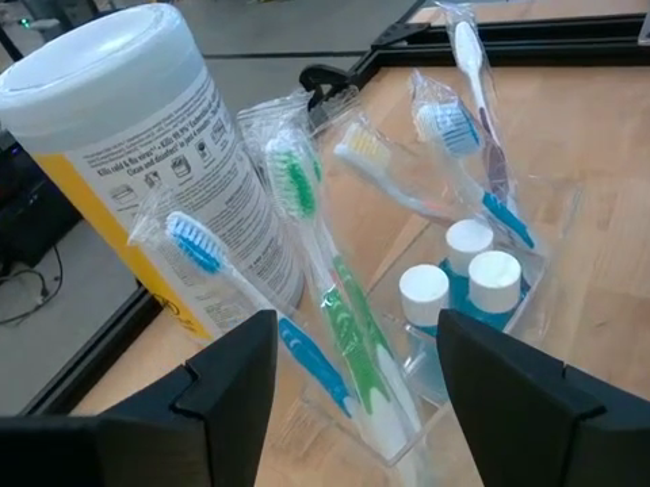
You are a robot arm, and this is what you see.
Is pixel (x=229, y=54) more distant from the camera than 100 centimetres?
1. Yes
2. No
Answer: 1
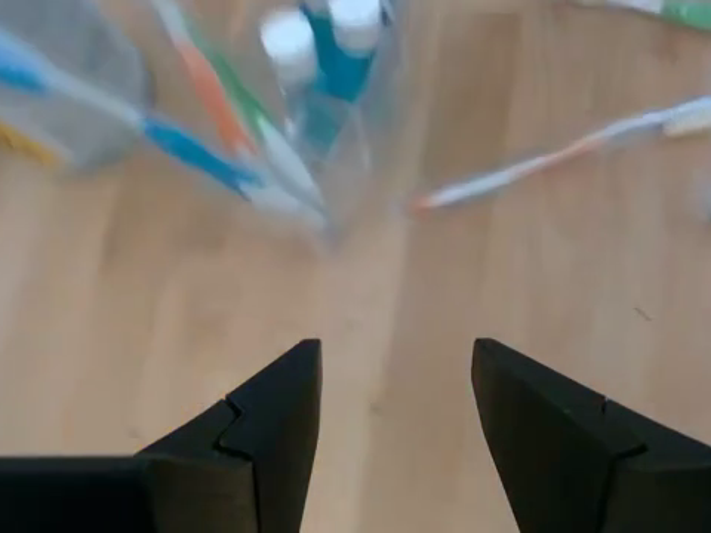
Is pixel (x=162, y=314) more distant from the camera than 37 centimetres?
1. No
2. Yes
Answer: 1
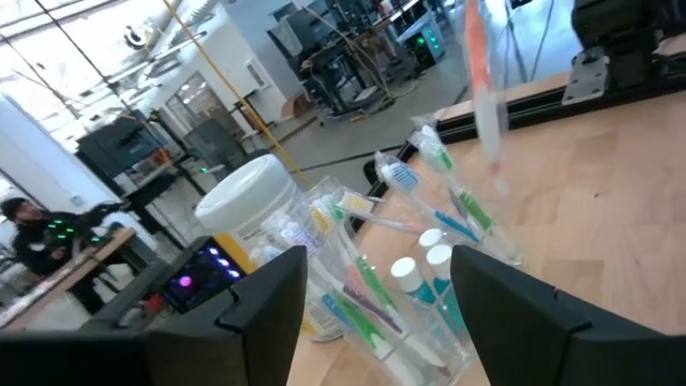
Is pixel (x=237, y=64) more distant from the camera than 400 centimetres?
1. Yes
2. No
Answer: 1
